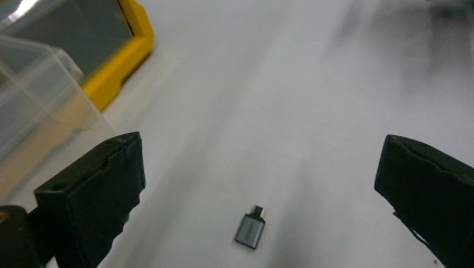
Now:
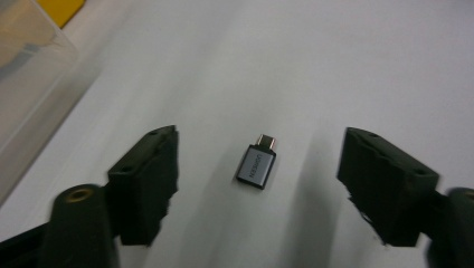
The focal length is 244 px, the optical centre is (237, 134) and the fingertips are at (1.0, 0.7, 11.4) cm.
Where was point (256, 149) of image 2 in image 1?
[250, 217]
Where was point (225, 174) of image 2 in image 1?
[226, 237]
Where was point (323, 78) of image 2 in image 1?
[302, 159]
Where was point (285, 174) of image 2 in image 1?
[273, 238]
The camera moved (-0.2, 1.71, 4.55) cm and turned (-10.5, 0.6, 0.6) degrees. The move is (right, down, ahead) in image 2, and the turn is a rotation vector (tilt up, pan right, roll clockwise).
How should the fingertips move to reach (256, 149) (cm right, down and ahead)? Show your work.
In image 1: (250, 217)
Lens distortion: small
With the camera's turn undone = (250, 217) rotated by (10.5, -0.6, -0.6) degrees = (248, 169)
Parallax in y = 169 − 149 = 20 px
Pixels from centre = 169 − 134 = 35 px
Depth = (focal length × move down − pixels from centre × move ahead) ÷ parallax = (244 × 1.71 − 35 × 4.55) ÷ 20 = (417.24 − 159.25) ÷ 20 = 257.99 ÷ 20 = 12.9 cm
Right of the camera = (x − centre x) × depth ÷ focal length = (256 − 237) × 12.9 ÷ 244 = 1.0 cm
Down from the camera = (y − centre y) × depth ÷ focal length = (149 − 134) × 12.9 ÷ 244 = 0.8 cm
From the fingertips = (right, down, depth) − fingertips = (1.0, 0.8, 12.9) − (1.0, 0.7, 11.4) = (0.0, 0.1, 1.5) cm
Between the fingers? maybe
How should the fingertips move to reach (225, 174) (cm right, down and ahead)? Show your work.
In image 1: (226, 237)
Lens distortion: small
With the camera's turn undone = (226, 237) rotated by (10.5, -0.6, -0.6) degrees = (225, 188)
Parallax in y = 188 − 174 = 14 px
Pixels from centre = 188 − 134 = 54 px
Depth = (focal length × move down − pixels from centre × move ahead) ÷ parallax = (244 × 1.71 − 54 × 4.55) ÷ 14 = (417.24 − 245.7) ÷ 14 = 171.54 ÷ 14 = 12.3 cm
Right of the camera = (x − centre x) × depth ÷ focal length = (225 − 237) × 12.3 ÷ 244 = -0.6 cm
Down from the camera = (y − centre y) × depth ÷ focal length = (174 − 134) × 12.3 ÷ 244 = 2.0 cm
From the fingertips = (right, down, depth) − fingertips = (-0.6, 2.0, 12.3) − (1.0, 0.7, 11.4) = (-1.6, 1.3, 0.9) cm
Between the fingers? maybe
